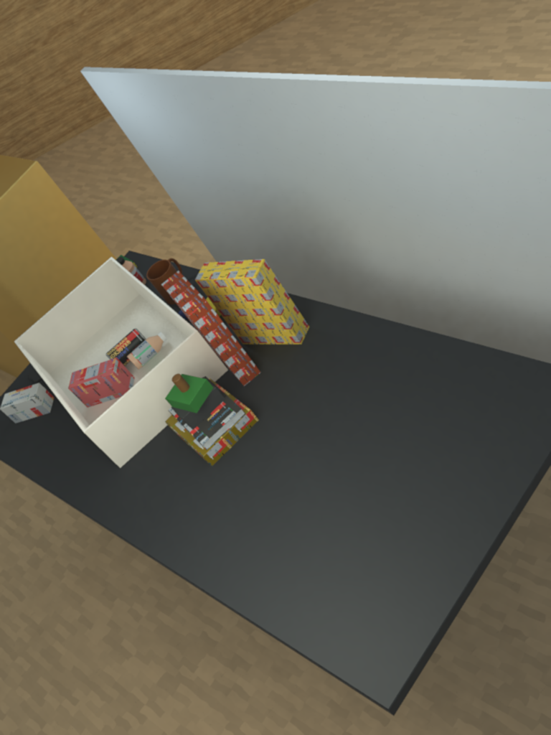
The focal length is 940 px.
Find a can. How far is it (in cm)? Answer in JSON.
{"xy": [126, 347], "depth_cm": 280.7}
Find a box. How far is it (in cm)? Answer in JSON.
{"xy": [191, 395], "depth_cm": 236.7}
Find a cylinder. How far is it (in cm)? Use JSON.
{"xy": [180, 382], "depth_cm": 236.3}
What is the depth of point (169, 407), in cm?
256.8
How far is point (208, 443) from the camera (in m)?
2.381
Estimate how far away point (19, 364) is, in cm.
419.2
